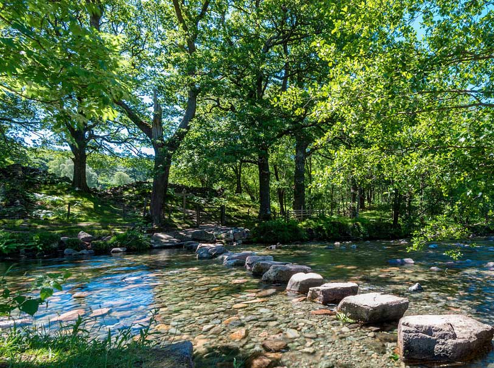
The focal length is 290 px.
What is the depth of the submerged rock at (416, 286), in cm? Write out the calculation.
Edges: (408, 290), (421, 285)
True size ≈ 30.7 cm
Size in pixels = √((421 - 408)² + (290 - 285)²) = 14 px
Distance = focal length · true size / size in pixels = 290 · 30.7 / 14 = 635.9 cm
